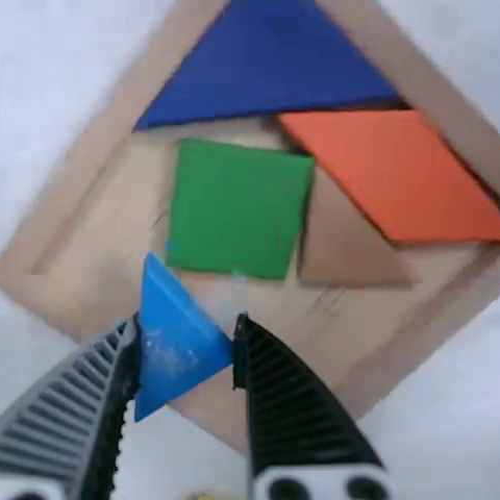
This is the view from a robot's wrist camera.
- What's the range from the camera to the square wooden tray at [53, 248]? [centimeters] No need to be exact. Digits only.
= 14
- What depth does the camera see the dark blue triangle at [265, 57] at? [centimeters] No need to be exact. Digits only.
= 12
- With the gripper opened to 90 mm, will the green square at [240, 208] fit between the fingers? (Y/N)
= Y
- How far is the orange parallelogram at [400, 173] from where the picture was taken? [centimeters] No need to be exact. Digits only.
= 13
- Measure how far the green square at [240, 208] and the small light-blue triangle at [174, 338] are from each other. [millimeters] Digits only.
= 41
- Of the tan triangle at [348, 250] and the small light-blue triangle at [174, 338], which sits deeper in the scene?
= tan triangle
